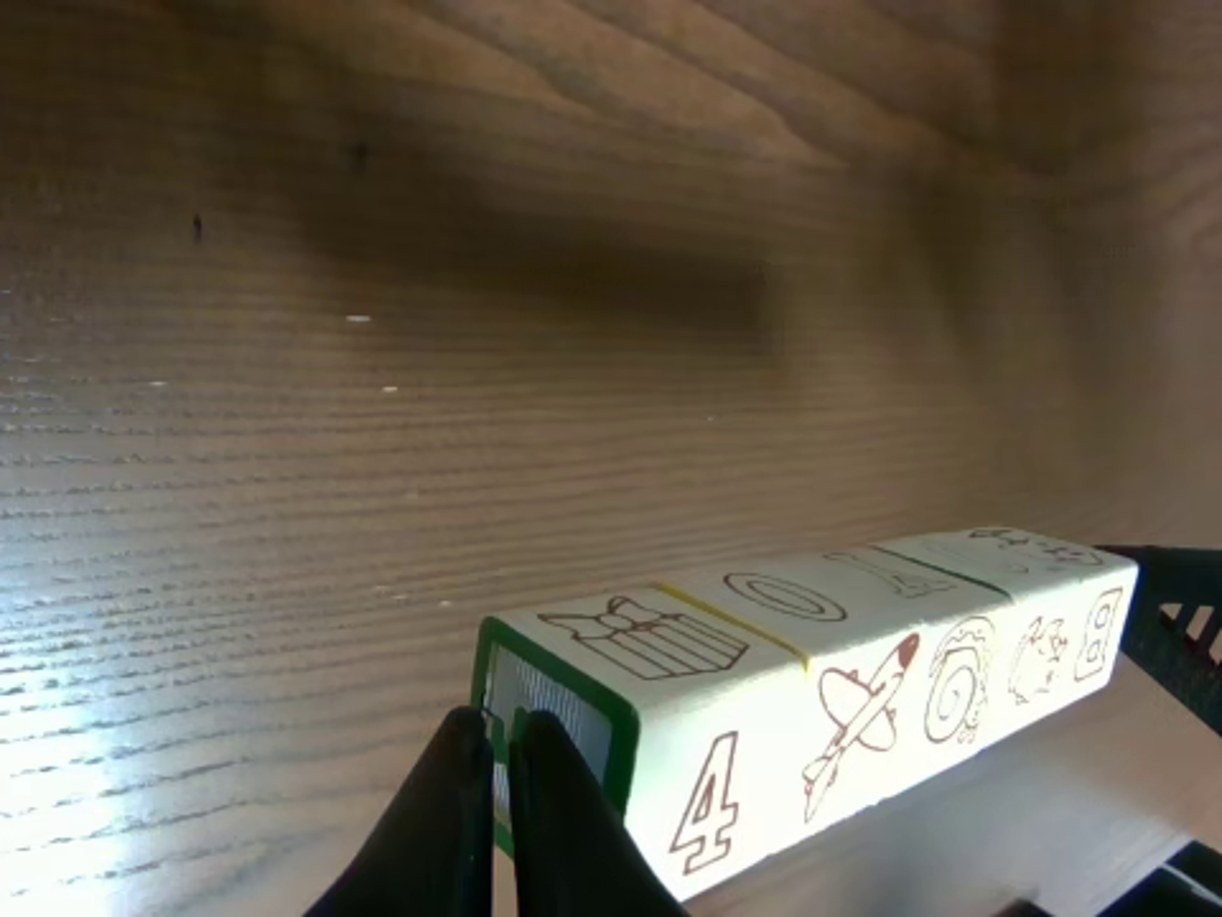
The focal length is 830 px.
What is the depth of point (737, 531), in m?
0.271
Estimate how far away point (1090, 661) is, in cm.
17.0
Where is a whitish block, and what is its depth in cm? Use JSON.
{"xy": [767, 689], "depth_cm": 10.7}
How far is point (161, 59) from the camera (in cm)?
15.0
